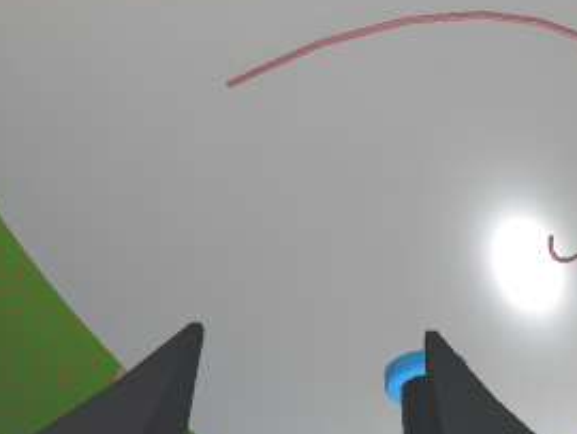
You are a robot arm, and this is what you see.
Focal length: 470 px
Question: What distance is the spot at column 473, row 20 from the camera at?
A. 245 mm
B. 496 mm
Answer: A

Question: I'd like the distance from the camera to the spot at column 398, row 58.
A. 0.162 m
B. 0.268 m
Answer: B

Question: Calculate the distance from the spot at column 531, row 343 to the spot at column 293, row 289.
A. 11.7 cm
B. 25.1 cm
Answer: B

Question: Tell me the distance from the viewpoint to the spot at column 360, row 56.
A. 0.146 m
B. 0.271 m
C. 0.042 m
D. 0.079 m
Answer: B

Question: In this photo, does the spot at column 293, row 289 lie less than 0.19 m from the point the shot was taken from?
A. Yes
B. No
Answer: B

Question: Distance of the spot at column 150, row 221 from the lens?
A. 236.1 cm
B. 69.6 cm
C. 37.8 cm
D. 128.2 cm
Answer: C

